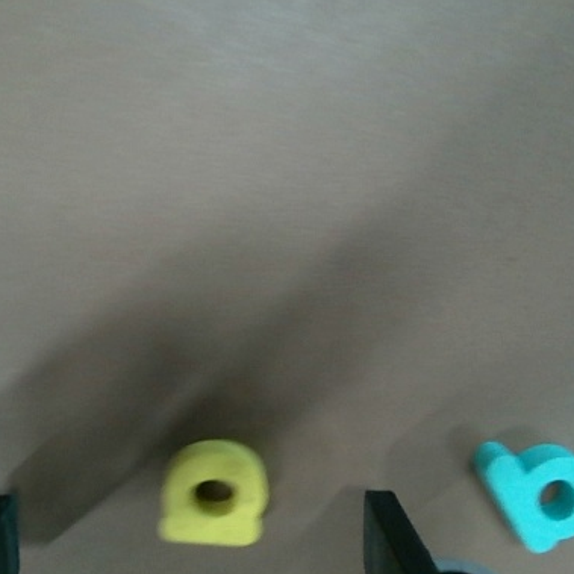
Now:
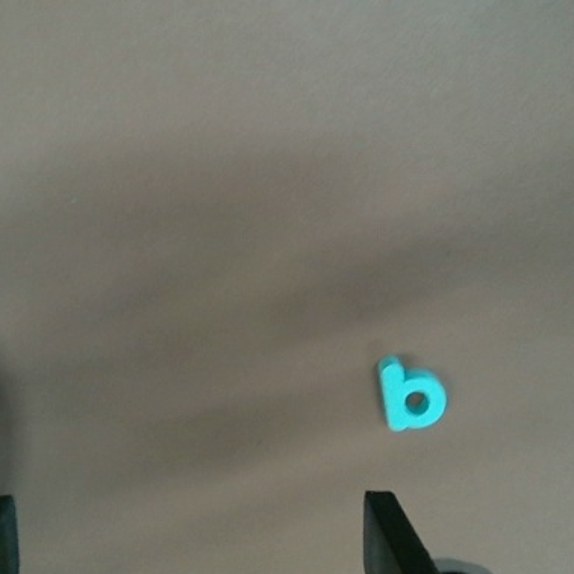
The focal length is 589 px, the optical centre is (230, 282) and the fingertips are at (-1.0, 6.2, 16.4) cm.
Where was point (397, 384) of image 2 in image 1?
[518, 481]
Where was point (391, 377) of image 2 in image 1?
[504, 475]
